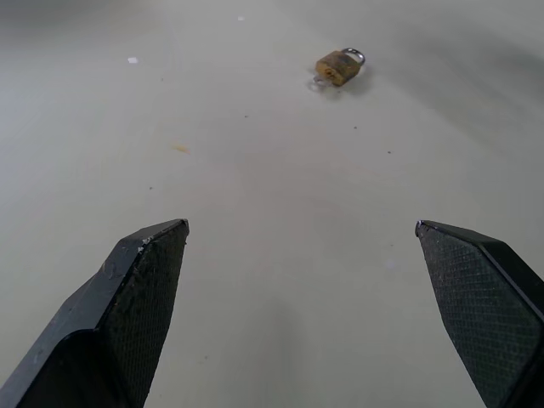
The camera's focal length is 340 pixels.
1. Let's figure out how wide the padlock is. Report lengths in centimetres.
2.4 centimetres
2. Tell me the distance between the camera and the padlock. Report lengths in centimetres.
23.3 centimetres
